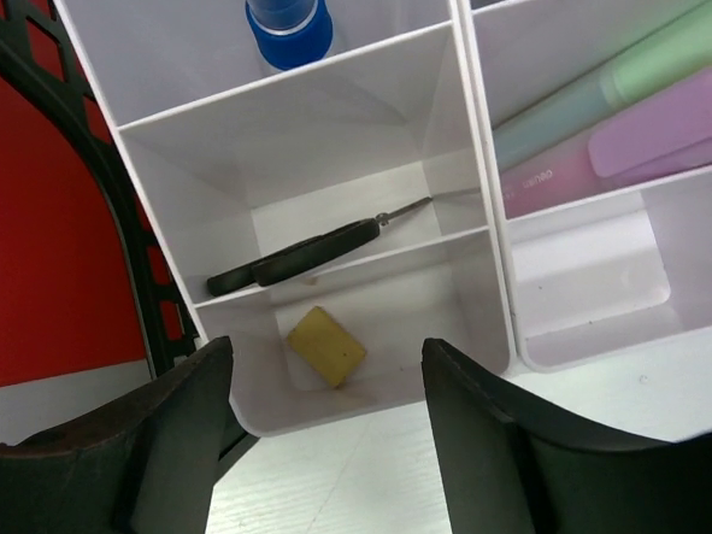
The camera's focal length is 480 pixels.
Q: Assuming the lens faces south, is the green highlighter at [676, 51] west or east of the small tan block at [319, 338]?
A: west
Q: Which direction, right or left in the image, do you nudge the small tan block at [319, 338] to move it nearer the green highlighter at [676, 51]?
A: right
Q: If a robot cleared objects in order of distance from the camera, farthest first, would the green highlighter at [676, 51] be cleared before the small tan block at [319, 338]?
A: no
